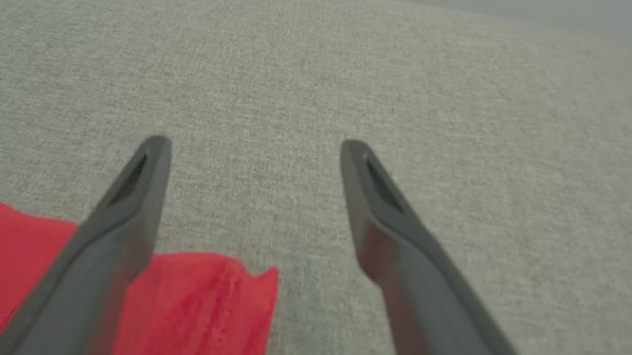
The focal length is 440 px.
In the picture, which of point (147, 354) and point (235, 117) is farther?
point (235, 117)

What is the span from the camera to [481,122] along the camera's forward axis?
20.3cm

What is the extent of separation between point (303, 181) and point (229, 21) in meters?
0.113

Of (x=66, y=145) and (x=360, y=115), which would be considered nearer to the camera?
(x=66, y=145)

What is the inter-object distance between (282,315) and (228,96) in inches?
3.80

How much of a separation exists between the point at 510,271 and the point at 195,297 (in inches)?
4.18

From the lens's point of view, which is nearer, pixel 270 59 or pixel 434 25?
pixel 270 59

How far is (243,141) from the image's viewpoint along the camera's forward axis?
0.170m

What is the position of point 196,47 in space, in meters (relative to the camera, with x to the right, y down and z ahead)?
(-0.060, -0.065, 0.204)

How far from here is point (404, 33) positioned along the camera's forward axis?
0.803 ft

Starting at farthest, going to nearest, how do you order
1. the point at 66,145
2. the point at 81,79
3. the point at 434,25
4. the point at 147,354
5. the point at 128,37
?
the point at 434,25
the point at 128,37
the point at 81,79
the point at 66,145
the point at 147,354

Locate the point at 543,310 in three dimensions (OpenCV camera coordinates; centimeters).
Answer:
(7.3, 4.2, 15.4)

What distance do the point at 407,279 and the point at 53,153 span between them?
5.43 inches

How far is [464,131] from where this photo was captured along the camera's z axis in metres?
0.198

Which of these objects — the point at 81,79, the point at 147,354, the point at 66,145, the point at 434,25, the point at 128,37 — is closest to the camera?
the point at 147,354

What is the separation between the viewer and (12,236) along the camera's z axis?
0.122 m

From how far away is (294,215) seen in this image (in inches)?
6.10

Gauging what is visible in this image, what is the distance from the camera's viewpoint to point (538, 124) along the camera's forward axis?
0.685 feet

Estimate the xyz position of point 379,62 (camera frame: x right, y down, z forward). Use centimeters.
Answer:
(3.2, -6.0, 22.2)

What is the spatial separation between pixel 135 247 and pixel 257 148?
0.095 metres

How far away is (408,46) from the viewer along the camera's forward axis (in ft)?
0.775

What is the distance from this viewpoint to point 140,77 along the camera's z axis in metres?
0.183
